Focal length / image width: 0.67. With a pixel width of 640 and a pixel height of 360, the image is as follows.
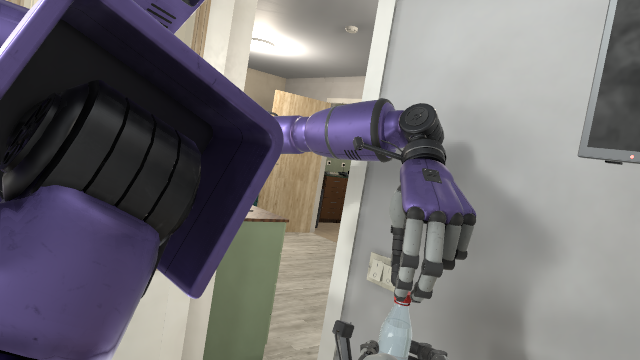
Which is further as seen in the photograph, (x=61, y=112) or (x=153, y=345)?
(x=153, y=345)

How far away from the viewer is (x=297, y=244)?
5847 millimetres

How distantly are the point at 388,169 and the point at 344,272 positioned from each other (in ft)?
1.080

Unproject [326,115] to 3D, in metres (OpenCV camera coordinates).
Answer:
(0.015, -0.150, 1.017)

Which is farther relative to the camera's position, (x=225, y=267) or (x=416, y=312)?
(x=225, y=267)

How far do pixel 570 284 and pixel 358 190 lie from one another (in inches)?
23.06

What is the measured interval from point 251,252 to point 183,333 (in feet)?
1.912

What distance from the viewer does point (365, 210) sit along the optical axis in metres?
1.239

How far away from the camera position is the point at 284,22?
4.111 m

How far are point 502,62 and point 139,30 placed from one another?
85.2 centimetres

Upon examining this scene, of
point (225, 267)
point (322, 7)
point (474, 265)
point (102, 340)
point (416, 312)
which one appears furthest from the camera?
point (322, 7)

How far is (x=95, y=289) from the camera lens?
0.296 metres

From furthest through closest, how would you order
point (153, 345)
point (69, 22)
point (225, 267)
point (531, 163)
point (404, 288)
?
point (225, 267) → point (153, 345) → point (531, 163) → point (404, 288) → point (69, 22)

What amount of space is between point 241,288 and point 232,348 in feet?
1.149

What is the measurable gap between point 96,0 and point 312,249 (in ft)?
18.042

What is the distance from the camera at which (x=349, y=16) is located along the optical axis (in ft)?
11.848

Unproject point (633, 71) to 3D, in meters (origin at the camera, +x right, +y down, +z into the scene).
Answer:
(0.438, -0.152, 0.611)

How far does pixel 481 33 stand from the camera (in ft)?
3.309

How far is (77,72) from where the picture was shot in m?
0.402

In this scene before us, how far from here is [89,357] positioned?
297 millimetres

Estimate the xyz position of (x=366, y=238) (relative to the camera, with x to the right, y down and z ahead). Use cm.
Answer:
(13.1, 16.4, 122.7)

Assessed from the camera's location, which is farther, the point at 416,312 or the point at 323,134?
the point at 416,312

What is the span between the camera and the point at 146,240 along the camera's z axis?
33.1 cm
